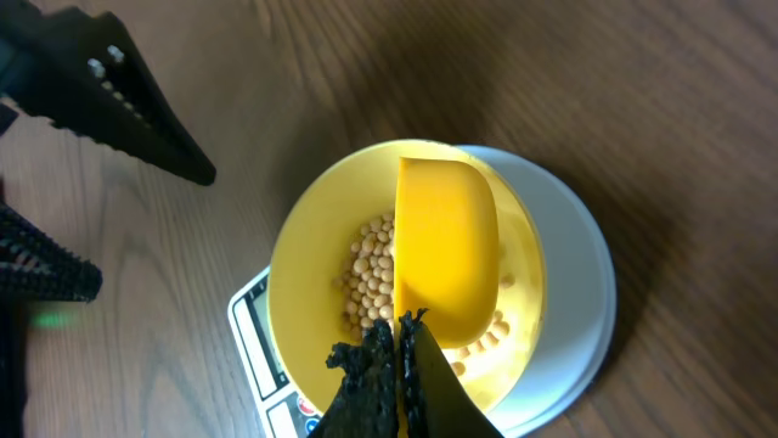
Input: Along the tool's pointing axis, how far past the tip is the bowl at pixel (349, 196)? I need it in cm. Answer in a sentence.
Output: In the gripper's forward direction, the gap from the tips to the bowl at pixel (349, 196) measures 10.6 centimetres.
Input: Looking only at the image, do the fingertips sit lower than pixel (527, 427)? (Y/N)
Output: N.
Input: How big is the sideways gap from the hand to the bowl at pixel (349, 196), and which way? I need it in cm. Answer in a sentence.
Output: The side offset from the fingertips to the bowl at pixel (349, 196) works out to 1.8 centimetres left.
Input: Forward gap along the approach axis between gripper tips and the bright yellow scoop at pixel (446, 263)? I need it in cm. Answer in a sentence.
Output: To be level with the bright yellow scoop at pixel (446, 263), the gripper must still advance 2.5 centimetres.
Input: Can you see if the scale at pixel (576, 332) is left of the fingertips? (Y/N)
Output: N.
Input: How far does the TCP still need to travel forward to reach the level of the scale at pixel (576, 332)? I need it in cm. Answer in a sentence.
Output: In the pointing direction, the distance still to close between the jaws and the scale at pixel (576, 332) is 6.0 centimetres.
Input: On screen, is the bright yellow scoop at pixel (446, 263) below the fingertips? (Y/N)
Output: N.
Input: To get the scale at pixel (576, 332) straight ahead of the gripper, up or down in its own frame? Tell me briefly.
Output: Move down.
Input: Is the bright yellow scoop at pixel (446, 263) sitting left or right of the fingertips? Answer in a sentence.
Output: The bright yellow scoop at pixel (446, 263) lies to the gripper's right.
